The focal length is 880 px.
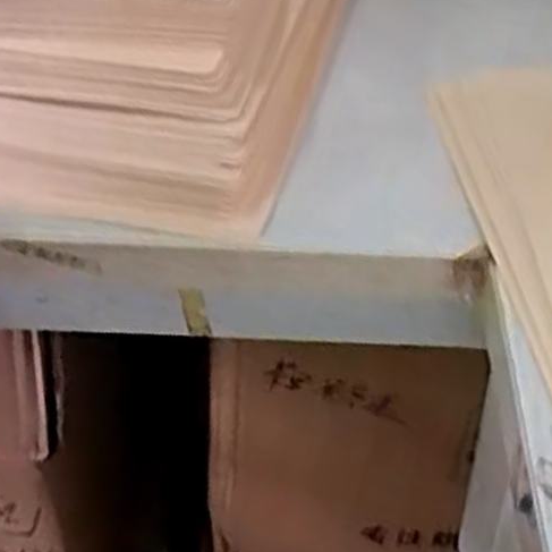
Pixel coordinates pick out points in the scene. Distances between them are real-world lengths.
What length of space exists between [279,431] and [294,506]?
0.09m

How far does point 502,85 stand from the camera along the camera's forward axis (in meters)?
0.42

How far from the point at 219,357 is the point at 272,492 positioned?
0.15 m

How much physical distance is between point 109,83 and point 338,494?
0.40 m

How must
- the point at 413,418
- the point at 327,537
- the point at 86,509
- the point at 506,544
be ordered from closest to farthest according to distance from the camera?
the point at 506,544 < the point at 413,418 < the point at 327,537 < the point at 86,509

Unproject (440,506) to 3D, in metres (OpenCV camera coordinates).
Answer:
(0.117, 0.162, 0.641)

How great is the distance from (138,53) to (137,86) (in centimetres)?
1.3

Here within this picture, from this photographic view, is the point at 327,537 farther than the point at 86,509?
No

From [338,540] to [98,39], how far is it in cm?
47.4

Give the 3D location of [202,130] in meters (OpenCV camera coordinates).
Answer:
(-0.029, -0.057, 0.342)

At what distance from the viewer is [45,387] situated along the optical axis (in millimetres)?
552

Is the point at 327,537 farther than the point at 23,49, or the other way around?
the point at 327,537

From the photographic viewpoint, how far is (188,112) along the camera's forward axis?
34.1 cm

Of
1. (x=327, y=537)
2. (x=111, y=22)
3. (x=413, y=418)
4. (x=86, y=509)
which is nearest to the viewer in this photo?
(x=111, y=22)

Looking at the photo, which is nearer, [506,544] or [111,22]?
[111,22]

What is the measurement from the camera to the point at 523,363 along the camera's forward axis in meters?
0.31

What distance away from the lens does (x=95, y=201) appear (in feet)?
1.18

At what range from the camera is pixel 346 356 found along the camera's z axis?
0.54 meters

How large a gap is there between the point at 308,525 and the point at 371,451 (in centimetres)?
10.8

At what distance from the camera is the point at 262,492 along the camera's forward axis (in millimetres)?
660

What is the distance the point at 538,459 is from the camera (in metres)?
0.28

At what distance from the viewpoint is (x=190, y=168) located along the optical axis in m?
0.35

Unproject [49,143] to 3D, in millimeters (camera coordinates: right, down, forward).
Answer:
(-90, -53, 355)
